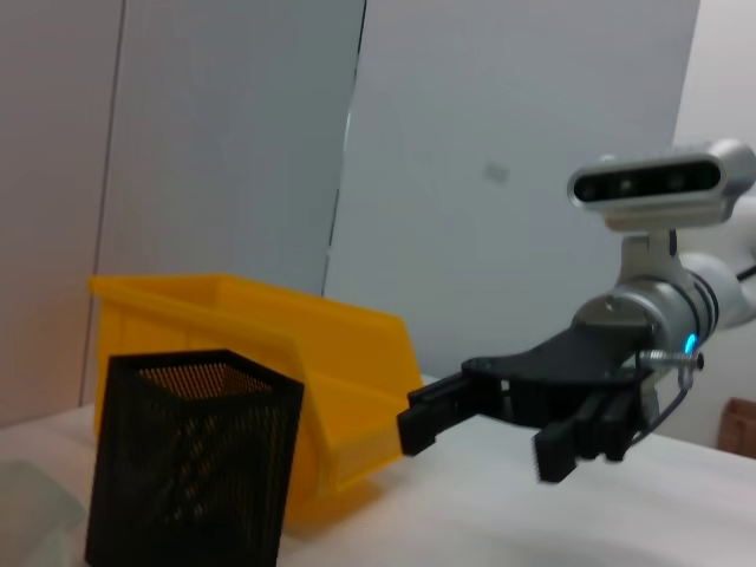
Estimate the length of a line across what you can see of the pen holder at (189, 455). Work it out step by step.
Actual span ≈ 9.5 cm
Edge pixels: (97, 451), (290, 474)
Span in pixels = √((290 - 97)² + (474 - 451)²) = 194 px
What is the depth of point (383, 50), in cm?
92.3
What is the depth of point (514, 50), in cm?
89.4
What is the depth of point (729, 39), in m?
2.195
